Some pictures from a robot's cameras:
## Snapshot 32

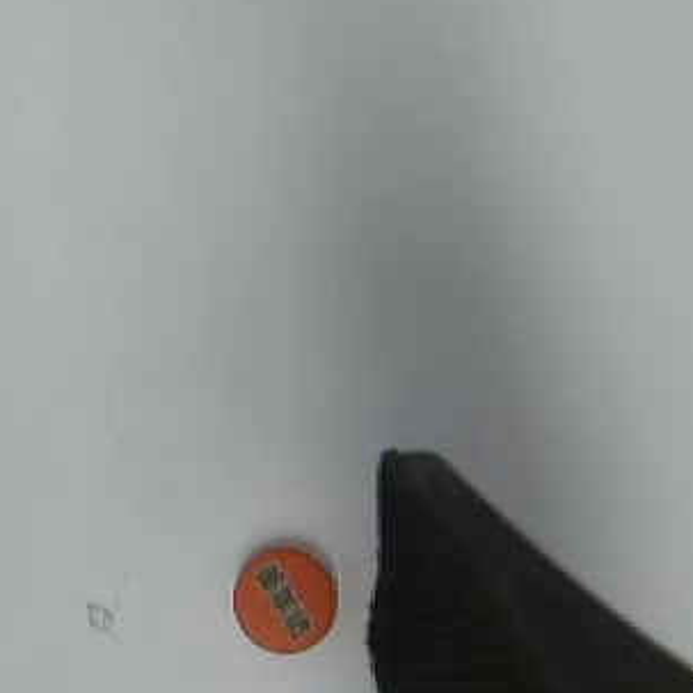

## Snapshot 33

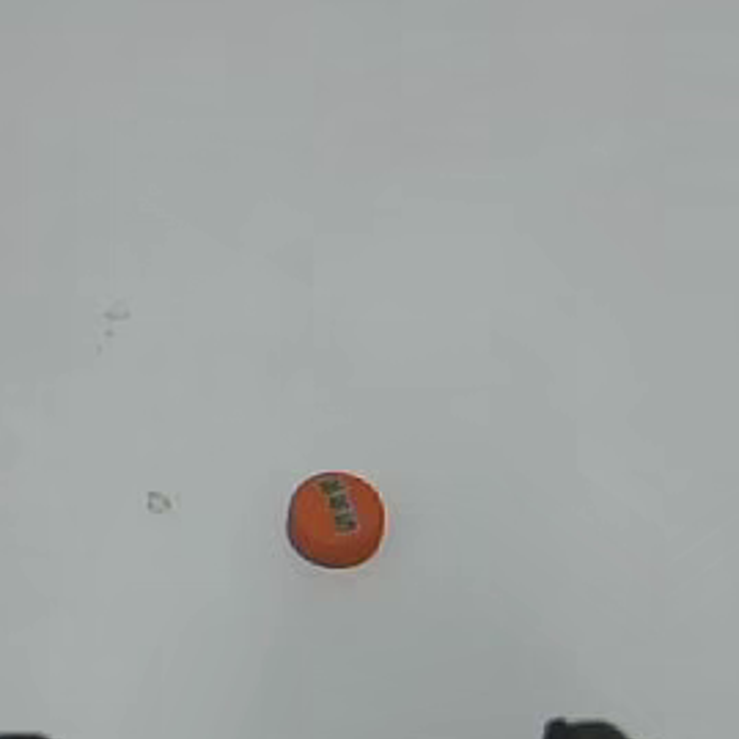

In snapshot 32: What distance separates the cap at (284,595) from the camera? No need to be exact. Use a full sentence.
Seen from the camera, the cap at (284,595) lies at a depth of 313 millimetres.

